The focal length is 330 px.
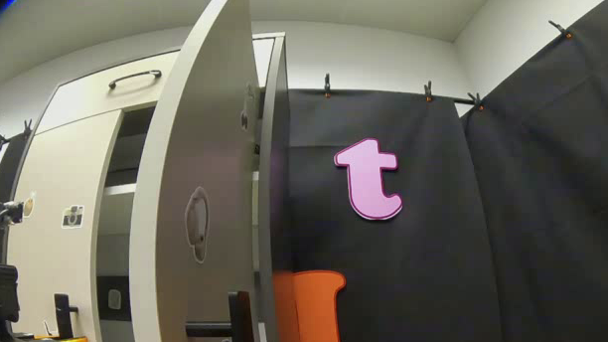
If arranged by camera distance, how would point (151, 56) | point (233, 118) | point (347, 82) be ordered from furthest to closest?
point (347, 82), point (151, 56), point (233, 118)

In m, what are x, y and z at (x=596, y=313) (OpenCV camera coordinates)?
(0.651, 0.335, 0.414)

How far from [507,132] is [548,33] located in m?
0.997

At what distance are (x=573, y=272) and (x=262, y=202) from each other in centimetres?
74.0

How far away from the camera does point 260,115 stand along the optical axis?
0.499m

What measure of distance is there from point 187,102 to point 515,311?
977 millimetres

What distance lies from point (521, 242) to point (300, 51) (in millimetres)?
1995

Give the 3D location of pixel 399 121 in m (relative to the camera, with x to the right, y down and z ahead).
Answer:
(0.345, -0.218, 1.141)

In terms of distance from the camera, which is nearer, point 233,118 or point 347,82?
point 233,118

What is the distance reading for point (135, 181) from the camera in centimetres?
75.9

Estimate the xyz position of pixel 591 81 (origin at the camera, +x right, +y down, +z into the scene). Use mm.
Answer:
(708, -335, 555)

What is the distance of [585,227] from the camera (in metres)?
0.526

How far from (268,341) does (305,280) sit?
0.513 metres

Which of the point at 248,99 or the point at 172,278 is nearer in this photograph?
the point at 172,278

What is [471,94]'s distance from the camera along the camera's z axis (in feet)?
3.947

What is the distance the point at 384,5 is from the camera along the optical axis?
213.5 cm

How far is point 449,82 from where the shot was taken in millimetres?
2075

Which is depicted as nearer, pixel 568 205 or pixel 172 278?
pixel 172 278

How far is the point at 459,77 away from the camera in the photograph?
6.934 feet

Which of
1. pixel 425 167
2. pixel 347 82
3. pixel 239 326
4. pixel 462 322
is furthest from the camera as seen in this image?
pixel 347 82

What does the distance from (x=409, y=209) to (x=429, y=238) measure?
0.398 feet

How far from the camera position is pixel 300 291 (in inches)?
31.64

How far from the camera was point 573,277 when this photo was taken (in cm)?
52.0
